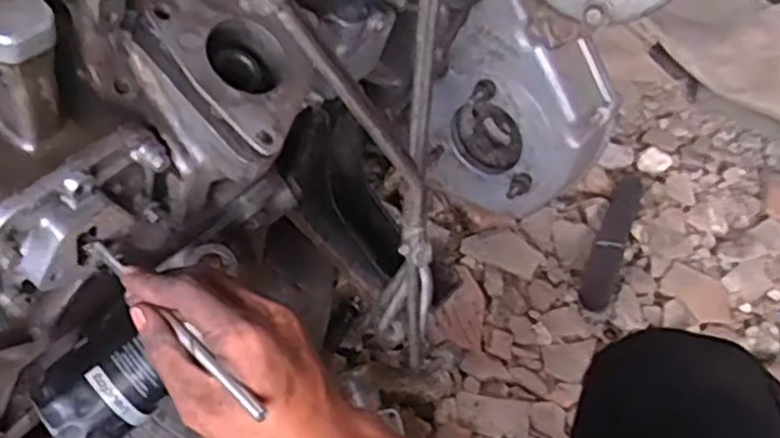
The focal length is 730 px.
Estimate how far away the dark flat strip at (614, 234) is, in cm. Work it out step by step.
Edges: (638, 175), (588, 311)
Physical size ≈ 17.4 cm
Size in pixels = sqrt((638 - 588)^2 + (311 - 175)^2) = 145 px
Depth = focal length * physical size / size in pixels = 730 * 17.4 / 145 = 87.6 cm
